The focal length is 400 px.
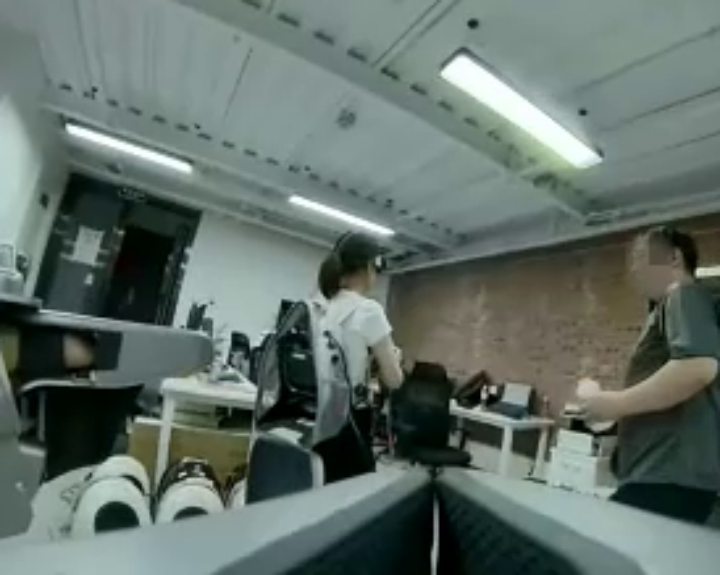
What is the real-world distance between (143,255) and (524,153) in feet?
14.495

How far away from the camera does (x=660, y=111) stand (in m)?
1.996

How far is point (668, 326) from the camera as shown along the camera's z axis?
0.845m

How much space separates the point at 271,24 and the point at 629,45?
205.5 centimetres

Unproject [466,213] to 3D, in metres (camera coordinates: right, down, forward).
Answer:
(1.230, -0.863, 4.475)

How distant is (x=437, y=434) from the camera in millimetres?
3343

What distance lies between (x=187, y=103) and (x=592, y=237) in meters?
3.948

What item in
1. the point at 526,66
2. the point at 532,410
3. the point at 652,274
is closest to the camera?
the point at 652,274

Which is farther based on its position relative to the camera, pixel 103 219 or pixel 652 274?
pixel 103 219

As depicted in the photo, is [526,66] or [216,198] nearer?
[526,66]

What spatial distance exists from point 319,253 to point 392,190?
1.490 m

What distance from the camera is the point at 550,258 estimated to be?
3750 millimetres

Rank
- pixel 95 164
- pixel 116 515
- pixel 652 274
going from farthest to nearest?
pixel 95 164
pixel 116 515
pixel 652 274

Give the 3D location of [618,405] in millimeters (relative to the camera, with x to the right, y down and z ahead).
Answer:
(658, 317, 873)

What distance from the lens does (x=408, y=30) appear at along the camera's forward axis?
6.678 ft

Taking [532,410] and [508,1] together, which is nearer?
[508,1]

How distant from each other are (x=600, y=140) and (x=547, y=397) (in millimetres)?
2322

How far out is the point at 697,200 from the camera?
94.67 inches

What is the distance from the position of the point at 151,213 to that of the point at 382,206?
9.400 ft

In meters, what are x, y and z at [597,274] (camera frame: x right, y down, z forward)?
(2.148, -0.110, 3.201)

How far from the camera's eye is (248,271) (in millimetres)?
5018

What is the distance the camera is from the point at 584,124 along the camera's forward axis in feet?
7.860

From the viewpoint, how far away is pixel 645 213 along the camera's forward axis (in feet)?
9.311
